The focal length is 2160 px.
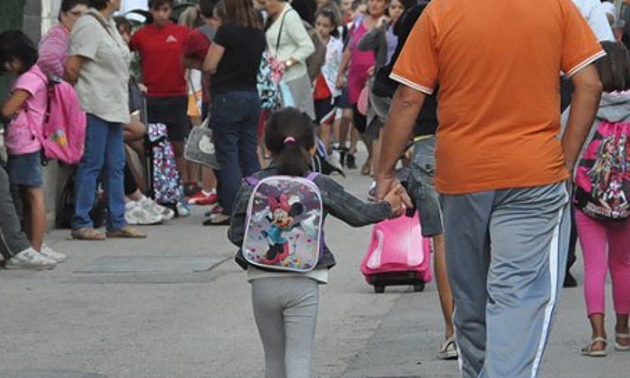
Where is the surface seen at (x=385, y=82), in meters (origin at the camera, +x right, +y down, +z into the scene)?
(0.31, -0.47, 9.63)

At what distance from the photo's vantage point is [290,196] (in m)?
7.68

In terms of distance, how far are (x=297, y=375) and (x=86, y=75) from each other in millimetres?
8424

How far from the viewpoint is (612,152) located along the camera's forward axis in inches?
413

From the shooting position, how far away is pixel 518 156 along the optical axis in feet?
24.6

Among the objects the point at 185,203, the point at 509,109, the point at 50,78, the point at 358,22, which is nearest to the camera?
the point at 509,109

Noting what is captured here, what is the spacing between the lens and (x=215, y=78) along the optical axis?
655 inches

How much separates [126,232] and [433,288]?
404cm

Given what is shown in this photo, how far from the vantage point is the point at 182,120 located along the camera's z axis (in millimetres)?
18457

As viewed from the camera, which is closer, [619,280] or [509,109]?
[509,109]

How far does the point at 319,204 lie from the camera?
25.3 feet

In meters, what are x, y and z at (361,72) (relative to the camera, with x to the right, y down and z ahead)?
(0.47, -1.17, 21.78)

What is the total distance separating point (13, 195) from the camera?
15029 mm

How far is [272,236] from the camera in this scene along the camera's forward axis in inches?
301

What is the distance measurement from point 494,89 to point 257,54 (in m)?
9.14

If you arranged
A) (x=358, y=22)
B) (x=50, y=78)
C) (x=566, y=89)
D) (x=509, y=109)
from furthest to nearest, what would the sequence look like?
(x=358, y=22), (x=50, y=78), (x=566, y=89), (x=509, y=109)

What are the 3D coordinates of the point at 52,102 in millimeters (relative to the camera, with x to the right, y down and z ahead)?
(-1854, -612, 15218)

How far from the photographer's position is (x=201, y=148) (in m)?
17.3

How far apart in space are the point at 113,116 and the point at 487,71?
8.62m

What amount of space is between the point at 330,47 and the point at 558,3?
52.2ft

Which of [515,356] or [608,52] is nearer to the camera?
[515,356]

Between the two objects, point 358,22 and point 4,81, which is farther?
point 358,22

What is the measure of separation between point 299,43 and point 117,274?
3.70 metres
